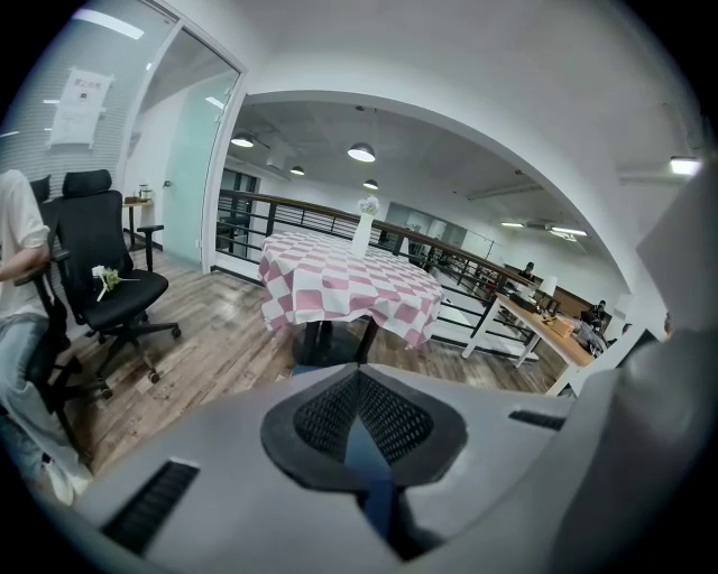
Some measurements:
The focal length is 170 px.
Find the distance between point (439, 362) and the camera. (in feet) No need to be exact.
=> 5 ft
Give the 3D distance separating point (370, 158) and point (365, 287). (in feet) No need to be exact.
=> 10 ft
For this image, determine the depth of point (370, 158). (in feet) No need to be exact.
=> 9 ft
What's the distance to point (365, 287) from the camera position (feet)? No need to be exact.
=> 2 ft
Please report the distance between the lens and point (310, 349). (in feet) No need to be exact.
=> 3 ft
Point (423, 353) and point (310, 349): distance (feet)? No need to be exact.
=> 4 ft
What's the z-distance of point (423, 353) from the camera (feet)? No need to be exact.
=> 5 ft
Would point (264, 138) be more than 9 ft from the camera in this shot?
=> yes
